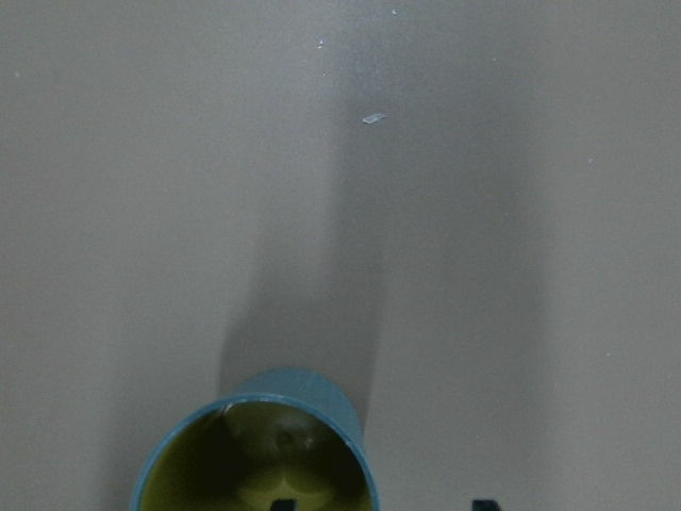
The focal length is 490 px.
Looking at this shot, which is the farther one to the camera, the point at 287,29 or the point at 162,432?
the point at 287,29

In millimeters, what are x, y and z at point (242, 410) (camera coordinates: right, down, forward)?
(-52, 82, 257)

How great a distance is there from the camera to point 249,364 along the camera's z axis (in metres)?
0.26

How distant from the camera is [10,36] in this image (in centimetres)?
27.8

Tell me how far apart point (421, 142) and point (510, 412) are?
6.02 inches

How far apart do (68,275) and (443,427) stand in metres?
0.22

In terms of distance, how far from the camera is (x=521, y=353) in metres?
0.26

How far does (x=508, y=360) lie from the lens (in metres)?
0.26

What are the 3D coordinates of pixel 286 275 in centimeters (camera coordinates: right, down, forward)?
(-3.0, 1.2, 26.6)

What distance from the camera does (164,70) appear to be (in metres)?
0.28

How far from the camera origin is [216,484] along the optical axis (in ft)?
0.81

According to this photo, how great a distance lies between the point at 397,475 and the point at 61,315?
0.648 ft

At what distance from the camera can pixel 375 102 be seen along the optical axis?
27.5cm

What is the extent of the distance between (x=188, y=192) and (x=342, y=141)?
0.09 m

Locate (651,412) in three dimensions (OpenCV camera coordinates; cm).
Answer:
(16.4, 8.4, 25.9)

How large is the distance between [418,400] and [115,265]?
17.8 cm

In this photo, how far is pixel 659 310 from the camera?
265 mm

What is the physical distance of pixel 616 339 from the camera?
0.26 m

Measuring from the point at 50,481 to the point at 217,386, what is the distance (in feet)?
0.32
